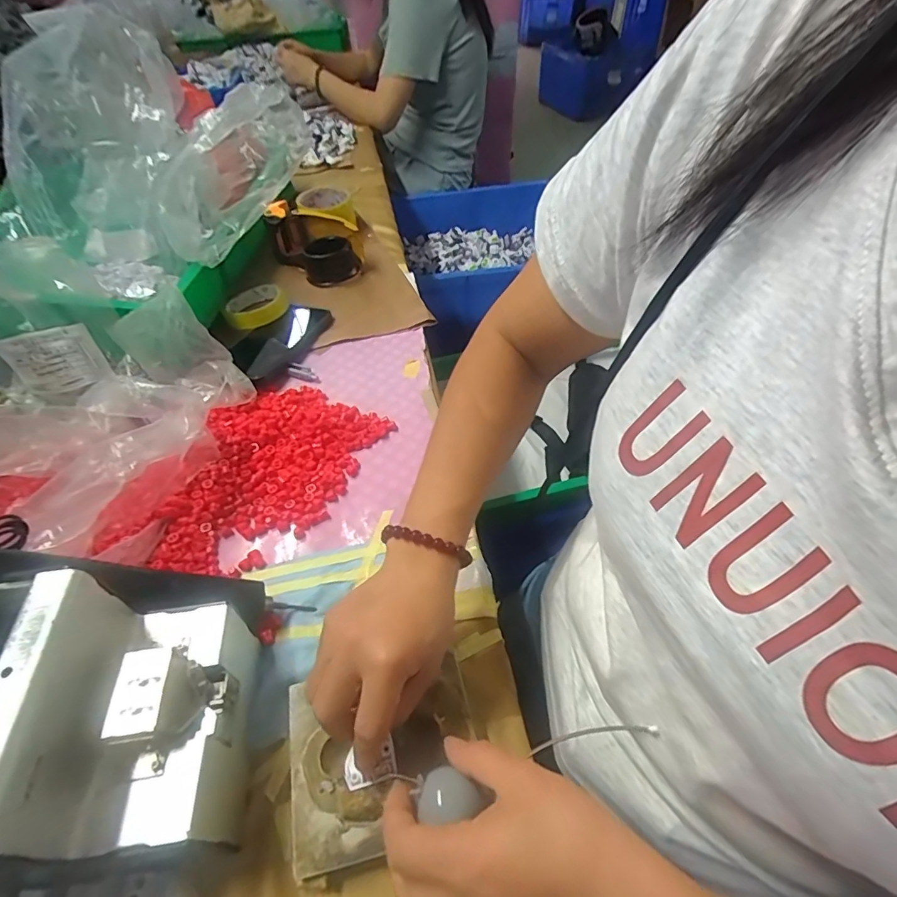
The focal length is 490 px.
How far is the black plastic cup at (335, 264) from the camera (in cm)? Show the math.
Edges: (302, 261), (361, 261)
Real size: about 8.2 cm
Size in pixels = 361 - 302 = 59 px
Depth = focal length * real size / size in pixels = 490 * 8.2 / 59 = 68.1 cm
